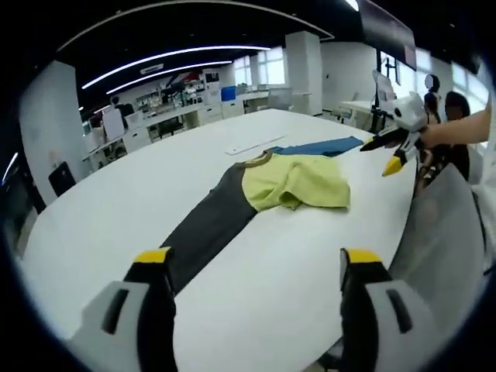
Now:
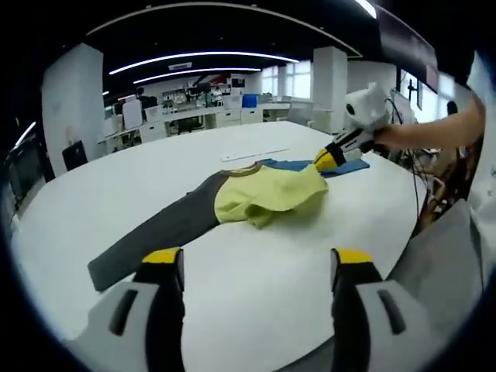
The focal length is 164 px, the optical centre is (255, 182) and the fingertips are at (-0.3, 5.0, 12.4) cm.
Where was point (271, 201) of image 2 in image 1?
[300, 184]
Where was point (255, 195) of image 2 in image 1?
[282, 181]
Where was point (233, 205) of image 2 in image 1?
[267, 193]
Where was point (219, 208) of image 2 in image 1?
[252, 198]
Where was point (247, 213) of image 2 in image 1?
[281, 198]
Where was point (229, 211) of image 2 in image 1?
[265, 199]
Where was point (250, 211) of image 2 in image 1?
[283, 197]
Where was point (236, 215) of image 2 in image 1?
[272, 201]
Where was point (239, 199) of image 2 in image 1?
[269, 187]
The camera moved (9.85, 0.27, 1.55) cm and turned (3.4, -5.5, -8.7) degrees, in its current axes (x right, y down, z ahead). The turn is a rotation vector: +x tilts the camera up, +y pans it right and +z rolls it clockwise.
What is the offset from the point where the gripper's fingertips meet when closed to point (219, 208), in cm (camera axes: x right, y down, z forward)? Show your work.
In image 1: (252, 198)
Lens distortion: small
With the camera's turn undone = (252, 198) rotated by (-3.4, 5.5, 8.7) degrees = (265, 208)
Disparity in x = 265 - 219 = 46 px
Pixels from centre = 265 - 255 = 10 px
Depth = (focal length * move right - pixels from centre * move ahead) / disparity = (164 * 9.85 - 10 * 1.55) / 46 = (1615.4 - 15.5) / 46 = 1599.9 / 46 = 34.8 cm
Right of the camera ~ -7.8 cm
Down from the camera ~ 5.8 cm
From the fingertips = (right, down, depth) - fingertips = (-7.8, 5.8, 34.8) - (-0.3, 5.0, 12.4) = (-7.5, 0.8, 22.4) cm
Would the fingertips close on that exact spot? no
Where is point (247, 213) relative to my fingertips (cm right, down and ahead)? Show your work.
In image 1: (281, 198)
Lens distortion: small
With the camera's turn undone = (281, 198) rotated by (-3.4, 5.5, 8.7) degrees = (294, 213)
Disparity in x = 294 - 247 = 47 px
Pixels from centre = 294 - 255 = 39 px
Depth = (focal length * move right - pixels from centre * move ahead) / disparity = (164 * 9.85 - 39 * 1.55) / 47 = (1615.4 - 60.45) / 47 = 1554.95 / 47 = 33.1 cm
Right of the camera = (x - centre x) * depth / focal length = (247 - 255) * 33.1 / 164 = -1.6 cm
Down from the camera = (y - centre y) * depth / focal length = (213 - 182) * 33.1 / 164 = 6.3 cm
From the fingertips = (right, down, depth) - fingertips = (-1.6, 6.3, 33.1) - (-0.3, 5.0, 12.4) = (-1.3, 1.3, 20.7) cm
Would the fingertips close on that exact spot? no
